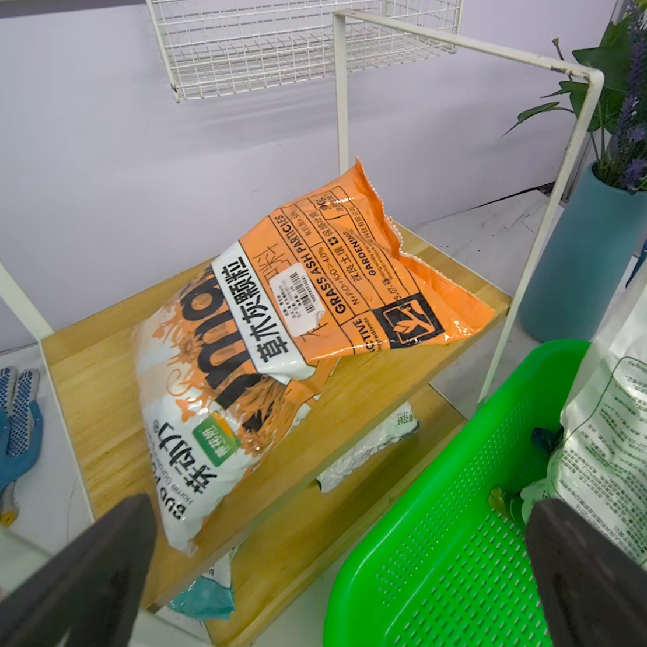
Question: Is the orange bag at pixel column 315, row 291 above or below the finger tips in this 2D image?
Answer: In the 2D image, the orange bag at pixel column 315, row 291 is above the finger tips.

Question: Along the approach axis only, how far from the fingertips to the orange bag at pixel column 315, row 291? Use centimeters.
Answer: Around 11.7 cm forward.

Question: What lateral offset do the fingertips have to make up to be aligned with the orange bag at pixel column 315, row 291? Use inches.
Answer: From here, 0.7 in left.

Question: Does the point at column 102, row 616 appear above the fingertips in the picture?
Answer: No.

